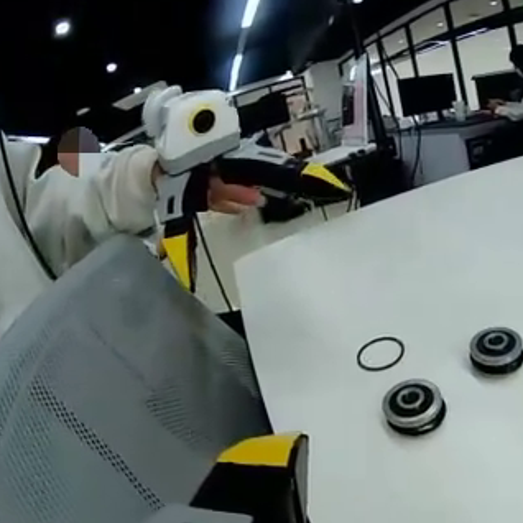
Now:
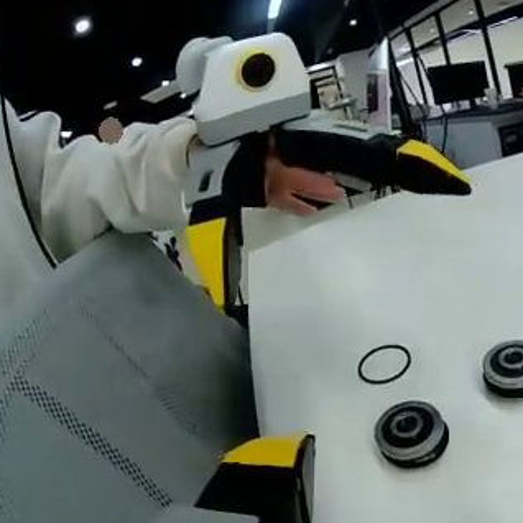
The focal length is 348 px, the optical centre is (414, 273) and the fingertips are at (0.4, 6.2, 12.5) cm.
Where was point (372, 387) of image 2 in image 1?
[371, 373]
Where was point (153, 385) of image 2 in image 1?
[151, 387]
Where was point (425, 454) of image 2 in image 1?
[426, 423]
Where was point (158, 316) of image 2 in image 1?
[155, 323]
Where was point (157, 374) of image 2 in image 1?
[154, 376]
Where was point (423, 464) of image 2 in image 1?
[424, 432]
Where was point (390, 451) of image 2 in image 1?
[397, 420]
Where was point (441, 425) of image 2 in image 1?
[439, 398]
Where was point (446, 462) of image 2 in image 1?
[444, 431]
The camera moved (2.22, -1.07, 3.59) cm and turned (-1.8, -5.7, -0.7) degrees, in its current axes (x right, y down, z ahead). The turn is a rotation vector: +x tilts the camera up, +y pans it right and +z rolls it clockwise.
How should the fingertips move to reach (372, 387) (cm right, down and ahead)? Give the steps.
In image 1: (371, 373)
Lens distortion: small
With the camera's turn undone = (371, 373) rotated by (1.8, 5.7, 0.7) degrees = (405, 360)
Disparity in x = 405 - 372 = 33 px
Pixels from centre = 405 - 414 = -9 px
Depth = (focal length * move right - pixels from centre * move ahead) / disparity = (348 * 2.22 - (-9) * 3.59) / 33 = (772.56 - (-32.31)) / 33 = 804.87 / 33 = 24.4 cm
Right of the camera: about -3.1 cm
Down from the camera: about 8.3 cm
From the fingertips = (right, down, depth) - fingertips = (-3.1, 8.3, 24.4) - (0.4, 6.2, 12.5) = (-3.5, 2.1, 11.9) cm
Between the fingers? no
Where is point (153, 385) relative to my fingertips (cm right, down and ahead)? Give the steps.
In image 1: (151, 387)
Lens distortion: too large to triangulate
Estimated depth: about 19.6 cm
Right of the camera: about -19.4 cm
Down from the camera: about 8.4 cm
From the fingertips = (right, down, depth) - fingertips = (-19.4, 8.4, 19.6) - (0.4, 6.2, 12.5) = (-19.8, 2.2, 7.1) cm
Between the fingers? no
